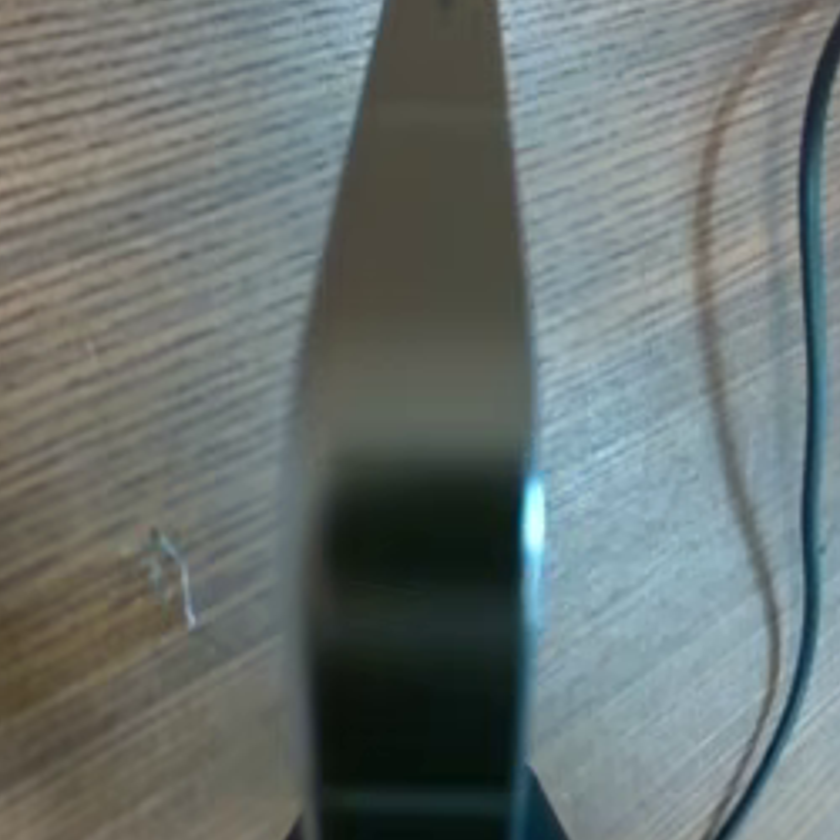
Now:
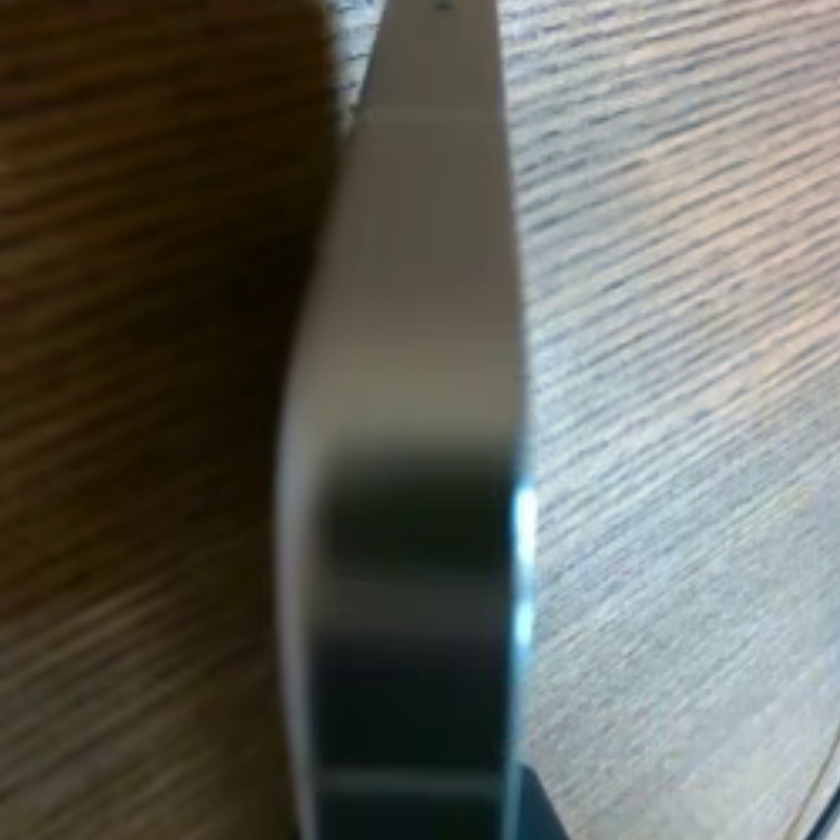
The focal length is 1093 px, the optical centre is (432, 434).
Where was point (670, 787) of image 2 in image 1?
[586, 714]
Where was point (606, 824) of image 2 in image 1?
hidden
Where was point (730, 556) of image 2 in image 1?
[603, 493]
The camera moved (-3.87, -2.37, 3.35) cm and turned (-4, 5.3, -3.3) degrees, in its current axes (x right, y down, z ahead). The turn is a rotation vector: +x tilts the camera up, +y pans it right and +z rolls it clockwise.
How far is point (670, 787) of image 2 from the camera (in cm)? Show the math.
Match in image 1: (586, 714)
Lens distortion: small
Corrected for the turn = (586, 714) rotated by (4, -5.3, 3.3) degrees = (469, 637)
Shift in x = 469 - 670 = -201 px
Pixels from centre = 469 - 432 = 37 px
Depth = (focal length * move right - pixels from centre * move ahead) / shift = (1093 * (-3.87) - 37 * 3.35) / (-201) = (-4229.91 - 123.95) / (-201) = -4353.86 / (-201) = 21.7 cm
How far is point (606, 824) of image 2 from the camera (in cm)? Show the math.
Match in image 1: hidden, so can't triangulate
Depth ~ 20.0 cm
